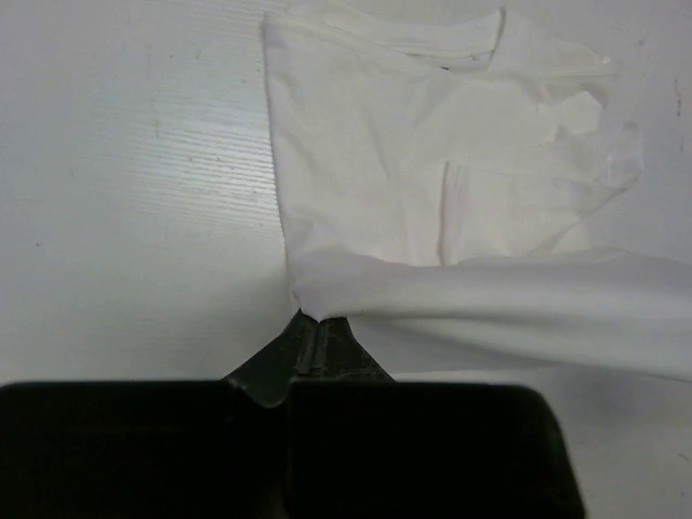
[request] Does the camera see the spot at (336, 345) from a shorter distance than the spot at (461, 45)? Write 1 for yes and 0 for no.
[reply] 1
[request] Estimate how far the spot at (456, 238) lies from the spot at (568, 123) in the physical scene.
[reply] 0.147 m
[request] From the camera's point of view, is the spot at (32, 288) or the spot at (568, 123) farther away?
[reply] the spot at (568, 123)
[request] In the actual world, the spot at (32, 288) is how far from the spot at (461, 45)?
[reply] 0.367 m
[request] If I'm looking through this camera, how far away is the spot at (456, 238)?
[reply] 0.339 m
